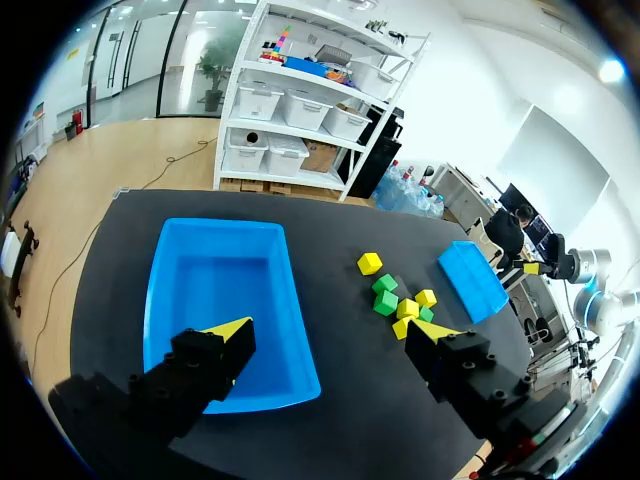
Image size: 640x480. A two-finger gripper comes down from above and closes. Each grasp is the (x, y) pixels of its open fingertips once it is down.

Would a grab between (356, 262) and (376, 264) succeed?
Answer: Yes

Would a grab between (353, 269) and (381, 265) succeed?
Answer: Yes

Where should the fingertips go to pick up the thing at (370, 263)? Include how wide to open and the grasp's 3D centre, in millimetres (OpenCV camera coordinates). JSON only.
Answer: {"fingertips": [[357, 255], [370, 278]], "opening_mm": 53, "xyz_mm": [65, 43, 399]}

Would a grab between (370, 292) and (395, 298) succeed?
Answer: Yes

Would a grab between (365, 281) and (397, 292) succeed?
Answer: Yes

